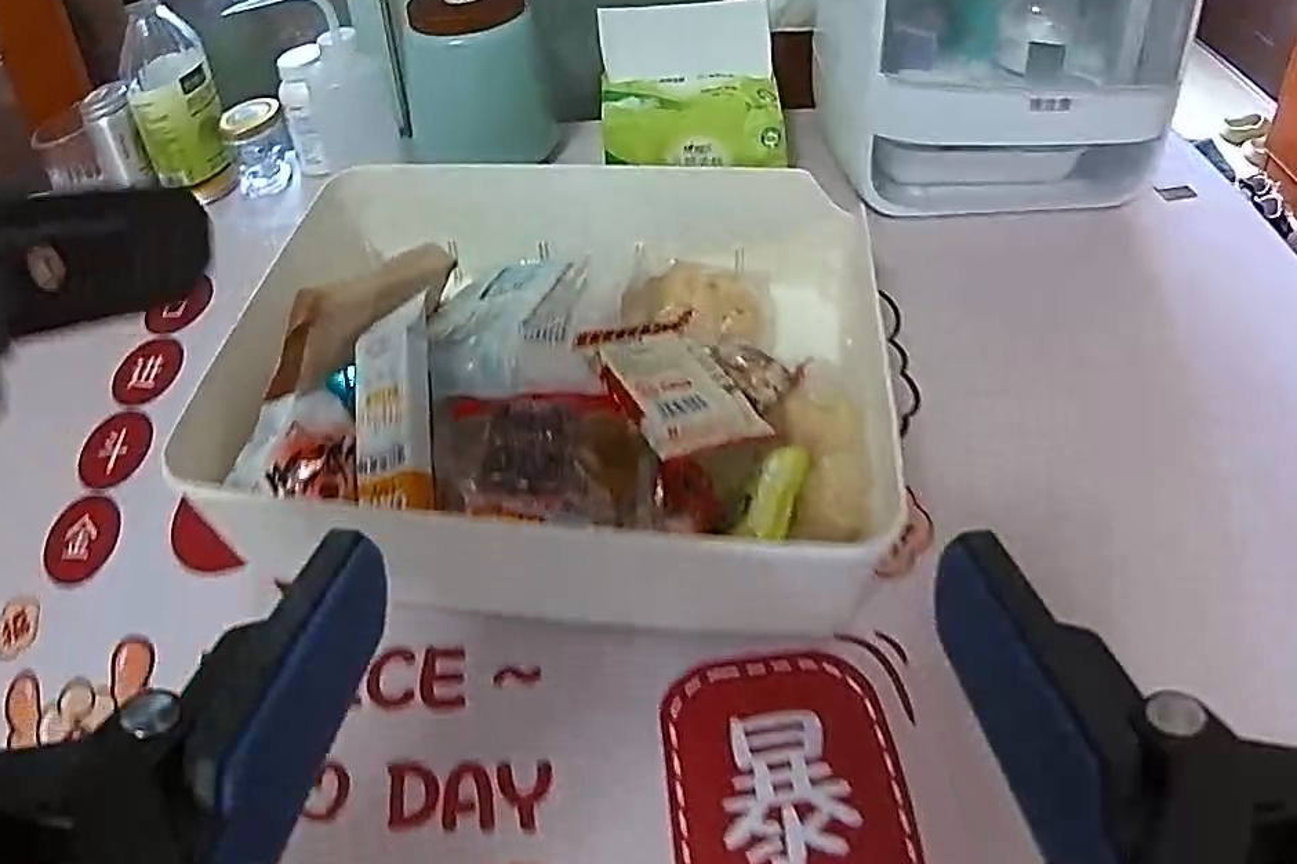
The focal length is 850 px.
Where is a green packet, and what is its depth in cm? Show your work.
Position in the image: (653, 119)
Edges: (602, 121), (784, 121)
Apparent span = 784 - 602 = 182 px
Real span: about 12.8 cm
Distance from the camera = focal length * real span / apparent span = 850 * 12.8 / 182 = 59.8 cm
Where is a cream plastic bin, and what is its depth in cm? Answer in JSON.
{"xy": [776, 225], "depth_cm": 48.9}
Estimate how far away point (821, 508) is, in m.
0.349
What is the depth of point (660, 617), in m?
0.345
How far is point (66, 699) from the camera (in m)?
0.316
